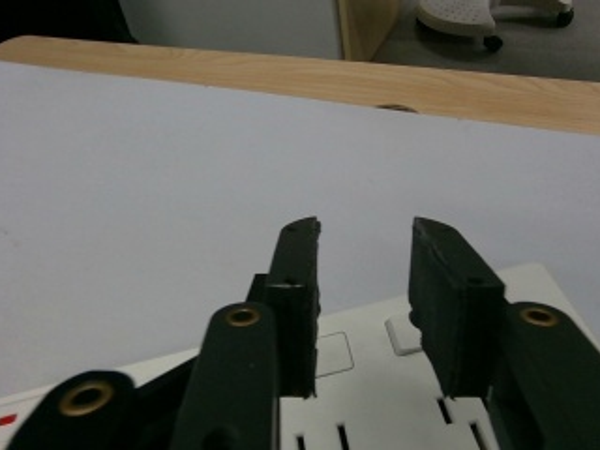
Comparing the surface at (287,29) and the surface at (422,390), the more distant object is the surface at (287,29).
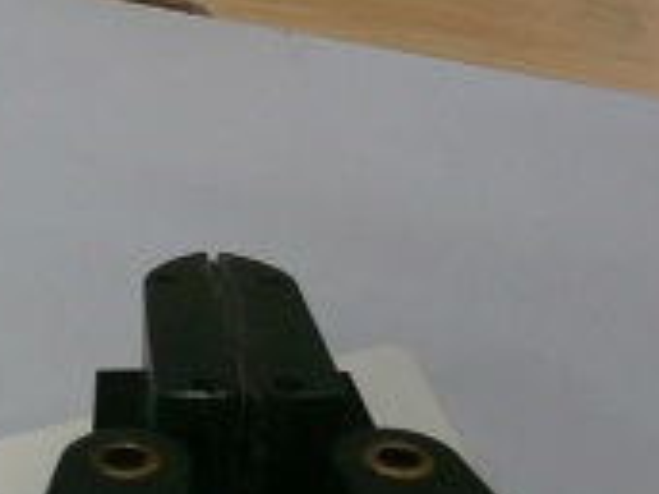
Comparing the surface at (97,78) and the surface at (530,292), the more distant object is the surface at (97,78).
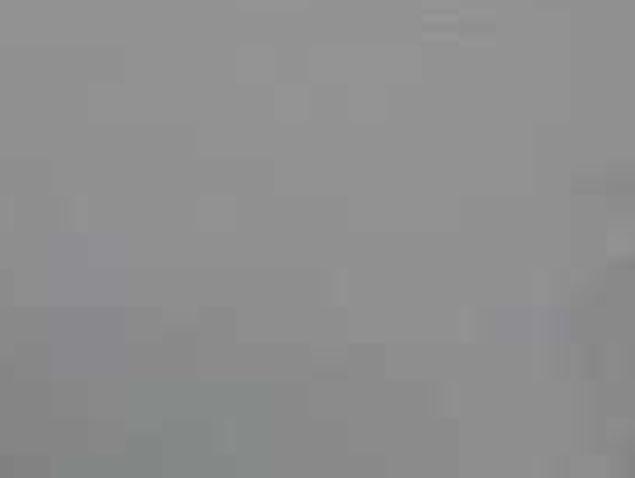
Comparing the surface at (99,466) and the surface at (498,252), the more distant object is the surface at (498,252).
